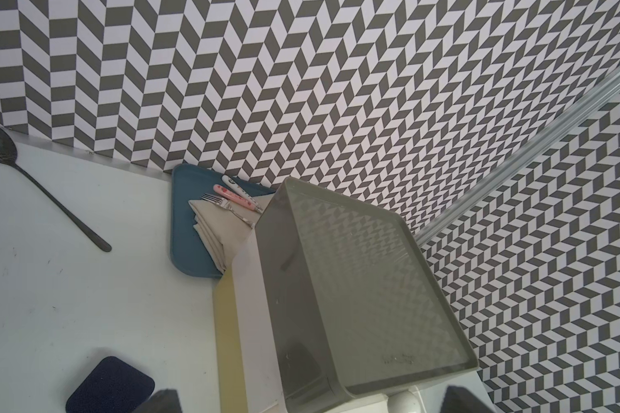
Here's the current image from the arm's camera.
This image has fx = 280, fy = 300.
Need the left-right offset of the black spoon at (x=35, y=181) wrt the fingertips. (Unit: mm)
left: 323 millimeters
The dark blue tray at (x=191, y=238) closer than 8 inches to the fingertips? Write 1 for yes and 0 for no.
0
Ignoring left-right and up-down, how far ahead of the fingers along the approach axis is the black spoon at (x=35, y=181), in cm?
about 27.3 centimeters
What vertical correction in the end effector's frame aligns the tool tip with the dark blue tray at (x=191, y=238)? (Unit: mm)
down: 106 millimeters
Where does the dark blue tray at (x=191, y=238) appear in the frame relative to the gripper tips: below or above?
above
